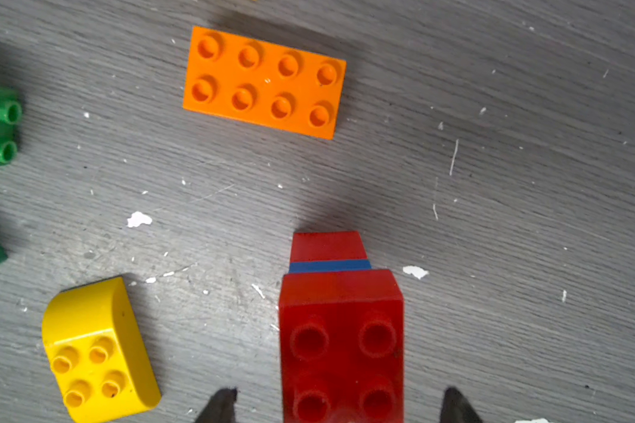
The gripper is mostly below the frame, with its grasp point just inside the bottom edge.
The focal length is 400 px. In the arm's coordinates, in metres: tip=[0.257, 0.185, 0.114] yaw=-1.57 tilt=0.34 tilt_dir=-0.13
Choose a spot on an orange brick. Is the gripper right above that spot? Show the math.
Orange brick: pixel (256, 82)
Spot straight below the gripper: (347, 402)
Error right in the image ≈ -0.033 m
Error up in the image ≈ 0.078 m
Image right, in the arm's axes = (cos(yaw), sin(yaw)) = (cos(-1.57), sin(-1.57)) = (0.001, -1.000)
Image up, in the arm's axes = (-sin(yaw), cos(yaw)) = (1.000, 0.001)
Move = error right × image right + error up × image up = -0.033 × (0.001, -1.000) + 0.078 × (1.000, 0.001) = (0.078, 0.033) m
New position = tip + move = (0.257, 0.185) + (0.078, 0.033) = (0.335, 0.218) m
Distance to move = √(0.078² + 0.033²) = 0.085 m
Lined up (within 0.02 m)? 0.085 ≥ 0.02, so no
